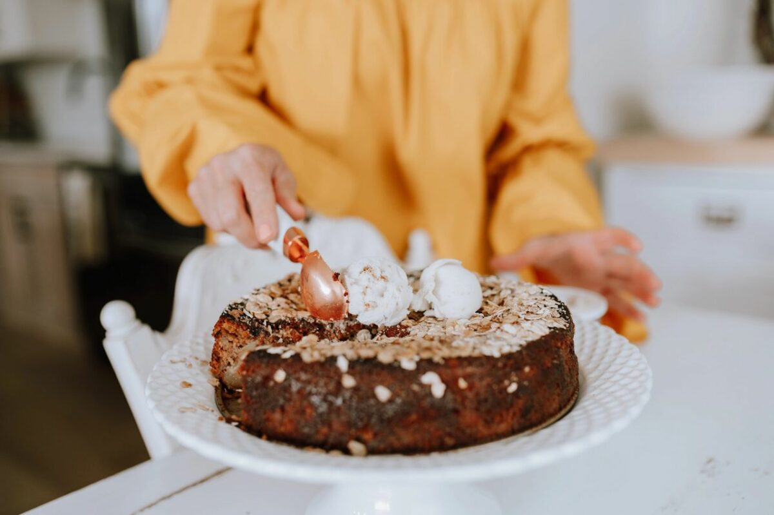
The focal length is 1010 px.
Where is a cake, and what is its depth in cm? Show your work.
Location: (396, 370)
Edges: (213, 372), (576, 370)
Size in the image = sqrt((576 - 213)**2 + (372 - 370)**2) = 363 px
True size ~ 21.7 cm
Distance = focal length * true size / size in the image = 1010 * 21.7 / 363 = 60.4 cm
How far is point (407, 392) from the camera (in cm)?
58.6
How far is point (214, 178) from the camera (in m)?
0.816
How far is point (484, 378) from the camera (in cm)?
59.8
